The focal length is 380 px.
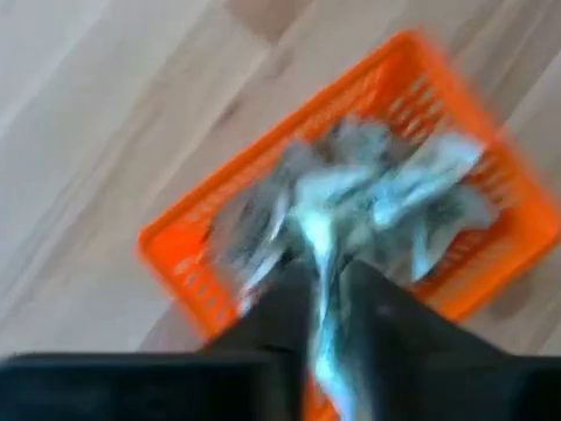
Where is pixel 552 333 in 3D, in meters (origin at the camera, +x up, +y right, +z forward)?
(-0.072, 0.158, 0.209)

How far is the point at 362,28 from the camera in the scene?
21.8 centimetres

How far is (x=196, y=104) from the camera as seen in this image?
21.9cm

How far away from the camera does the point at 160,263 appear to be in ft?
0.532

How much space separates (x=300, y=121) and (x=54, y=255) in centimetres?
16.0

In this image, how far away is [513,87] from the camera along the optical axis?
0.703 ft

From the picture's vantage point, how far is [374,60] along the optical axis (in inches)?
6.47

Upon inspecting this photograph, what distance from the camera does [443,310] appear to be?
16.8 centimetres

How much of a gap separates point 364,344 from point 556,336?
19.2 cm

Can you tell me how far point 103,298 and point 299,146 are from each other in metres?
0.142

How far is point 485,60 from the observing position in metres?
0.215

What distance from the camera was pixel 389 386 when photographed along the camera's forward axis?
0.229 feet

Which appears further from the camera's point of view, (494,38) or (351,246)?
(494,38)

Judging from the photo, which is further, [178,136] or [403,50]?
[178,136]

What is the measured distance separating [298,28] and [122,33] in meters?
0.101

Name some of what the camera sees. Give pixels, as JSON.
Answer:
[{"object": "pale green-white packet", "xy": [323, 306]}]

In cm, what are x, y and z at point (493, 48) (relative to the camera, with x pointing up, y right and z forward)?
(9.5, 12.5, 21.5)

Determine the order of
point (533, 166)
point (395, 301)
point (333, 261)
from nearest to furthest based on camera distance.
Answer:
point (395, 301), point (333, 261), point (533, 166)
